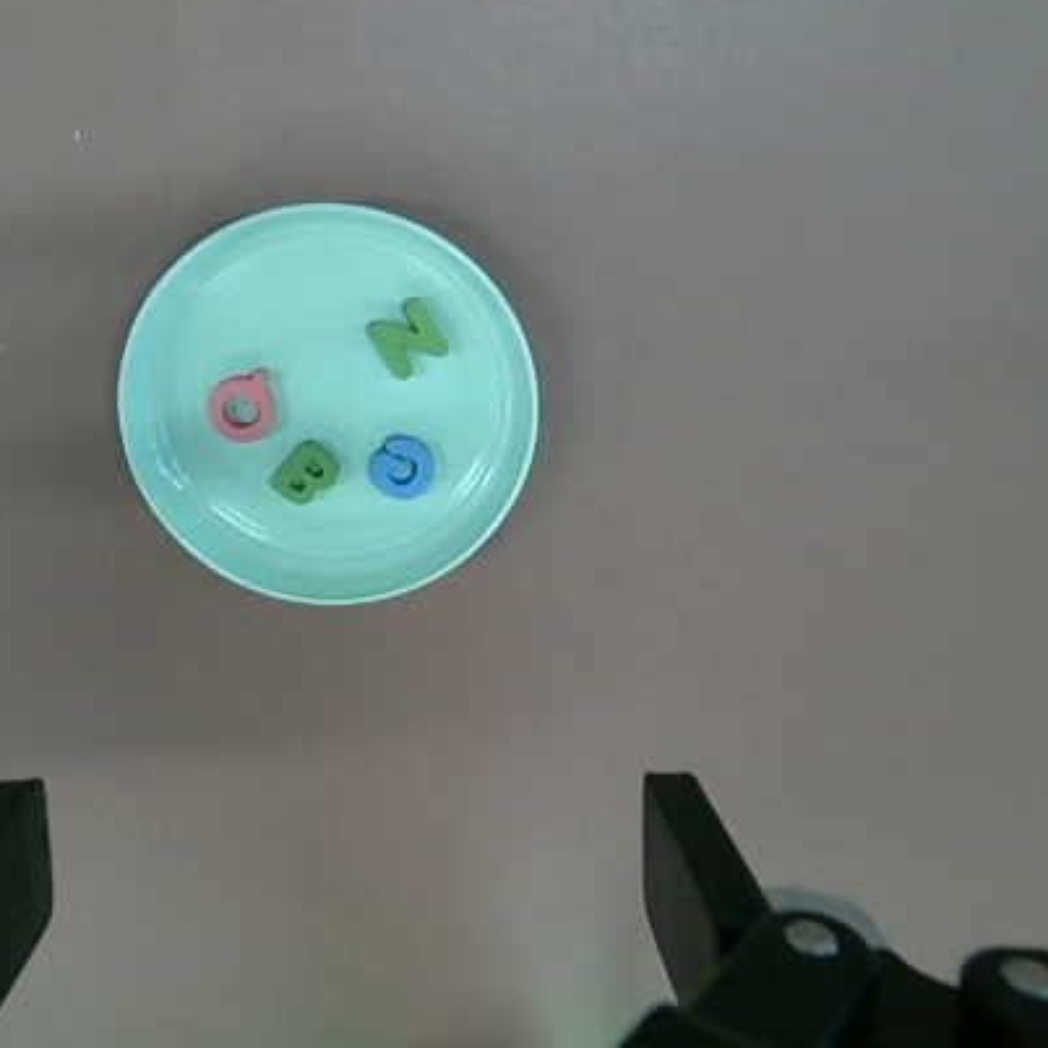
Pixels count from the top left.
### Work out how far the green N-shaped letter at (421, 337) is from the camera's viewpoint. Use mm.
Around 481 millimeters.

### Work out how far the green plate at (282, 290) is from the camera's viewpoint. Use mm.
Around 480 millimeters.

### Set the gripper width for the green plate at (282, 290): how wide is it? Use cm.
About 19.5 centimeters.

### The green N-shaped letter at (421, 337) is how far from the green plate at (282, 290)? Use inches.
Somewhere around 2.7 inches.

